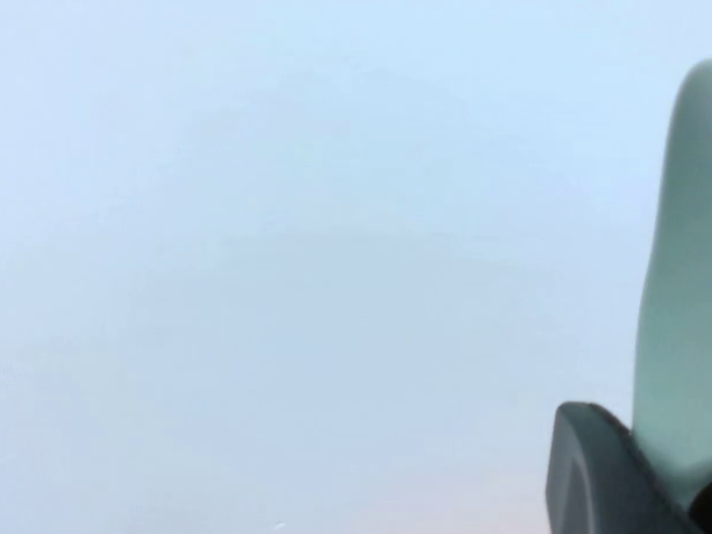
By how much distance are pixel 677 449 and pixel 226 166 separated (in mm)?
244

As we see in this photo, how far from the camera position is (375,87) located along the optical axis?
0.312 m

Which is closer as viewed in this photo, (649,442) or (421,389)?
(649,442)

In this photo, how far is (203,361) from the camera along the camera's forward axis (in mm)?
316

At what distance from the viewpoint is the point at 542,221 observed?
33.0 cm

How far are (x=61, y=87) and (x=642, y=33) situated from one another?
255mm

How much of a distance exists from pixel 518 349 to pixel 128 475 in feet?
0.631

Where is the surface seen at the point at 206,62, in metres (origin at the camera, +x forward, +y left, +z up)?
(0.302, 0.064, 0.087)

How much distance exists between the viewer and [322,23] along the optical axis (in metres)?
0.306

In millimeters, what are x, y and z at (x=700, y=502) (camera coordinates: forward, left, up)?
(93, -45, -31)

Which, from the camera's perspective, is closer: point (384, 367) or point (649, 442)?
point (649, 442)

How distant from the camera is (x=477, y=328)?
333 millimetres

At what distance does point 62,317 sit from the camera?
1.022 ft

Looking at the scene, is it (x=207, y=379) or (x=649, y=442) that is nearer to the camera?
(x=649, y=442)

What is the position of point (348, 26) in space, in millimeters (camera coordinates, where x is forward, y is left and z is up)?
(307, 3, 104)

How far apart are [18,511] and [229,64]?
8.86 inches

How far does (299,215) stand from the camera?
1.037 feet

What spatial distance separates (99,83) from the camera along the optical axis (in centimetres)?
29.9

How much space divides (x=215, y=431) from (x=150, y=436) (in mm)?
30

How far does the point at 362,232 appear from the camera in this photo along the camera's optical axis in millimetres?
320
